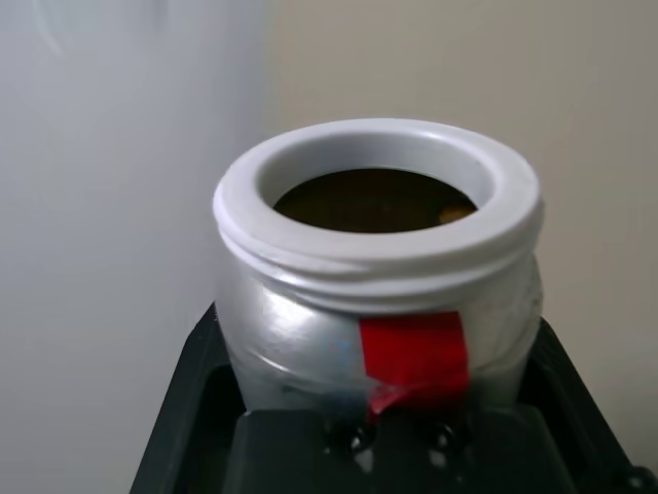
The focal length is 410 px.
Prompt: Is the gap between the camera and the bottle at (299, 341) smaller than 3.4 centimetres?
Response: no

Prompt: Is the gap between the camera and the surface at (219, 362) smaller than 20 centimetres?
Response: yes

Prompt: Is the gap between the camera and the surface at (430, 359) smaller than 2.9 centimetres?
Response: no

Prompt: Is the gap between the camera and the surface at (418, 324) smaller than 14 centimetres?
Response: yes

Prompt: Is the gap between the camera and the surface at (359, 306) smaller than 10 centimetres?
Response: yes

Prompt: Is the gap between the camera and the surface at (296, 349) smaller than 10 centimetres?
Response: yes

